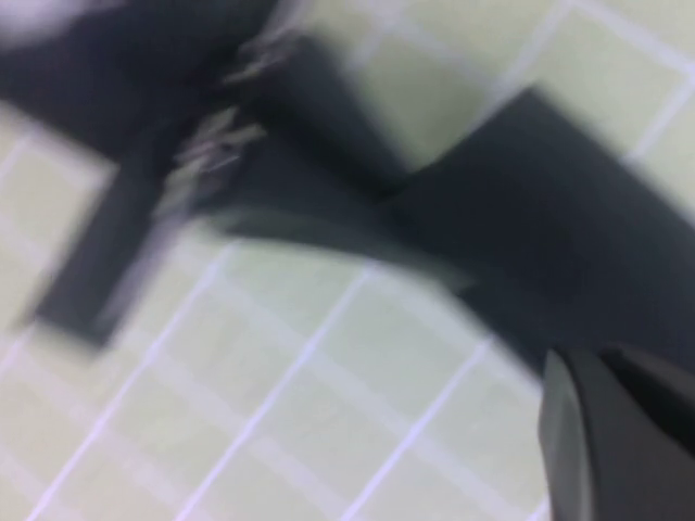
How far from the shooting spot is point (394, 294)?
24.6 centimetres

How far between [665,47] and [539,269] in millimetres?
96

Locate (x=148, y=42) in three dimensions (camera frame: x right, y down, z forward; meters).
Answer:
(-0.046, -0.054, 0.156)

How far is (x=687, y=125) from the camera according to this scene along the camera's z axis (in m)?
0.226

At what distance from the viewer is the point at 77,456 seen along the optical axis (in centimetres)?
27.3

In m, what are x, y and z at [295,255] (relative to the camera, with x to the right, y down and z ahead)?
(-0.019, -0.007, 0.256)

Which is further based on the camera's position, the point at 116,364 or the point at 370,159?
the point at 116,364

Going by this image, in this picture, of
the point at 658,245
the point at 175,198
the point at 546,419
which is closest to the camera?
the point at 546,419

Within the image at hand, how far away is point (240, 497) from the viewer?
257 millimetres

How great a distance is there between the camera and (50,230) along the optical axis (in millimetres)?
280

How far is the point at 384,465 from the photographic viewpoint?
244 millimetres

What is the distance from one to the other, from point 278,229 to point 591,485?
0.111 meters

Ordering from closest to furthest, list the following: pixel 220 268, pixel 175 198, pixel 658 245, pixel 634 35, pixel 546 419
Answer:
pixel 546 419, pixel 175 198, pixel 658 245, pixel 634 35, pixel 220 268

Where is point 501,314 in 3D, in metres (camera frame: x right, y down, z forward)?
(0.049, 0.012, 0.205)

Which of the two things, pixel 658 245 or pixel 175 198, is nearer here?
pixel 175 198

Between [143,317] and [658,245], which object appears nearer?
[658,245]

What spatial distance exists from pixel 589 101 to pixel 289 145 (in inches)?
4.87

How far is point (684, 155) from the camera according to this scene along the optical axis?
0.742 ft

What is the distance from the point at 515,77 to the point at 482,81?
11 millimetres

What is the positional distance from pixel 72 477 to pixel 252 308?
10.4cm

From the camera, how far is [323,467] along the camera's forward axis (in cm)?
25.0

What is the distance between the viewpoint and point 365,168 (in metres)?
0.174

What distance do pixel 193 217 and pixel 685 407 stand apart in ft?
0.386
